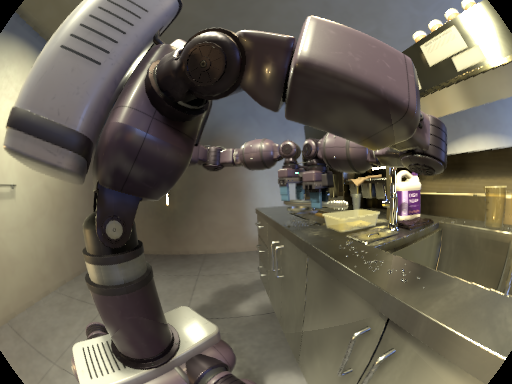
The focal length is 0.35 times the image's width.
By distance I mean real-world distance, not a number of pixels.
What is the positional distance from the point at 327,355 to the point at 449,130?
14.576 feet

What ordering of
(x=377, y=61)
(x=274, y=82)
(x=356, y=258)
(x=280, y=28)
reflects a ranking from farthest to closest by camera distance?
(x=280, y=28) > (x=356, y=258) > (x=274, y=82) > (x=377, y=61)

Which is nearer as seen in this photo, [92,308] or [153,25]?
[153,25]

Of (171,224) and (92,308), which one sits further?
(171,224)

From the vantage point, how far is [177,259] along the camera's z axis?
92.47 inches

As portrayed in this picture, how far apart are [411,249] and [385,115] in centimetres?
52.8

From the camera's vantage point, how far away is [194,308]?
124.2 cm

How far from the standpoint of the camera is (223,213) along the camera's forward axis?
266.3 cm

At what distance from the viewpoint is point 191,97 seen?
246 mm

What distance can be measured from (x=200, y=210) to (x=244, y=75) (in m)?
2.583

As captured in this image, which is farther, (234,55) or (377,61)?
(234,55)

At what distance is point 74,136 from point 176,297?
170.0cm

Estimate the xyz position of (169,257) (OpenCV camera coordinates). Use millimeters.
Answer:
(-1308, 990, 2407)

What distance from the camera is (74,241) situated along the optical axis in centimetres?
140.2

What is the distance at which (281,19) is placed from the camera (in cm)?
124.8

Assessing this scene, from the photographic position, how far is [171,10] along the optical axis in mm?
210

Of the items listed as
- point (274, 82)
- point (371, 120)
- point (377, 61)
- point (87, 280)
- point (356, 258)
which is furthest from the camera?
point (356, 258)

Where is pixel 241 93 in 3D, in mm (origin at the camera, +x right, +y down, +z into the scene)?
(-238, -1618, 2674)

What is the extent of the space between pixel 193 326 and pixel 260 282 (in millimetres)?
1458

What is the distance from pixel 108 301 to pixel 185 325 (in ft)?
0.871

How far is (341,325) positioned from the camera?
0.327 m

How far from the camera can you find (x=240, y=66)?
0.184 metres

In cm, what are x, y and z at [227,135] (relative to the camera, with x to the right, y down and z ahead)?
(-43.5, -86.2, 265.4)
